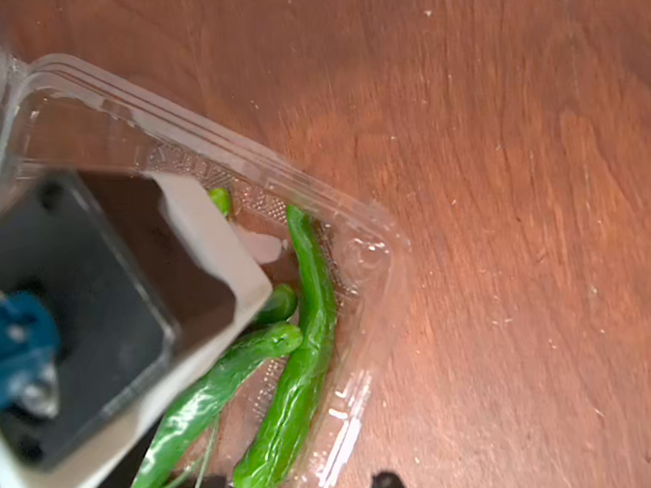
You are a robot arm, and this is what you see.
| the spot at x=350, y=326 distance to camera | 196 mm. |
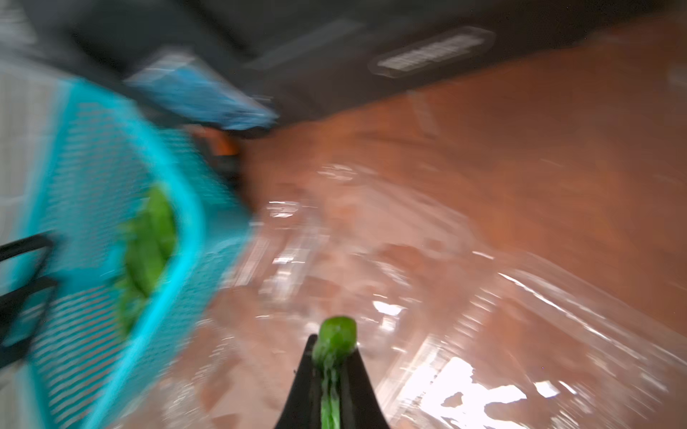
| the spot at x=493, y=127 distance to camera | 177 mm. |
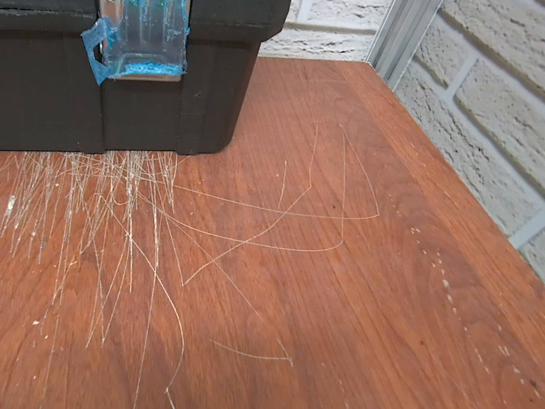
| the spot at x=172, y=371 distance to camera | 164 mm. |
